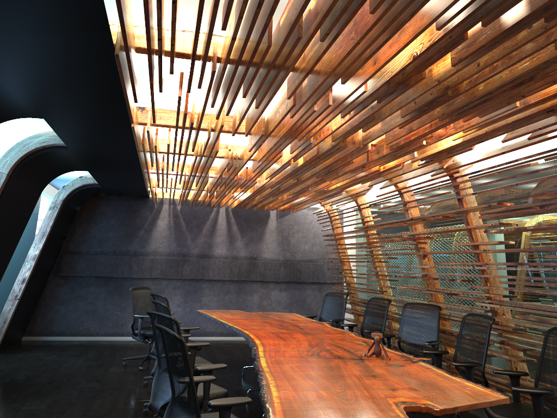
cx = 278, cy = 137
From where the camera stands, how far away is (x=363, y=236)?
8524mm

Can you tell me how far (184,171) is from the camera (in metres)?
8.10

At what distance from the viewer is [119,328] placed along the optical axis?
10.3 meters

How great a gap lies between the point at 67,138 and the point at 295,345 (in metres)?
3.55

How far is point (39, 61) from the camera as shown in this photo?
3.48m

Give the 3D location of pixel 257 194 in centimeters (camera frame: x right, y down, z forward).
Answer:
(-39, 105, 887)

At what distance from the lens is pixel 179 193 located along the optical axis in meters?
10.3

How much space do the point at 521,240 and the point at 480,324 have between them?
72.1 inches

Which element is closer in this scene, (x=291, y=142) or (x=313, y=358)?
(x=313, y=358)

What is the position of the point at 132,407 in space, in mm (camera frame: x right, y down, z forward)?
(-1703, 3153, 5563)

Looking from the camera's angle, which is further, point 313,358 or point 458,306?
point 458,306

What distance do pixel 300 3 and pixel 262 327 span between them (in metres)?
5.42

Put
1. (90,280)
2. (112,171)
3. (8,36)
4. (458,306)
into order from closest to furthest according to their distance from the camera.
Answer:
(8,36)
(458,306)
(112,171)
(90,280)

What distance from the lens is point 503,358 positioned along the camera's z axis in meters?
6.44

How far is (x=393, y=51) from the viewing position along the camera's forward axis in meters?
2.89

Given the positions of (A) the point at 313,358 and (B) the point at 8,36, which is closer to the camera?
(B) the point at 8,36

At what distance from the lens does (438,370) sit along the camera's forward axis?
4.20 m

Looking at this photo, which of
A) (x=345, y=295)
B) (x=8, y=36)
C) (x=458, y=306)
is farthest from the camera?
(x=345, y=295)

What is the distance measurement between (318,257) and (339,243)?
168 cm

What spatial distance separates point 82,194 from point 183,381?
7.41m

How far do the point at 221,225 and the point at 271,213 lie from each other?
1259 millimetres

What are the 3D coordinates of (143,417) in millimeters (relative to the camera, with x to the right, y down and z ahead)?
(-1482, 3079, 5252)

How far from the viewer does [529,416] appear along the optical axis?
3751 mm
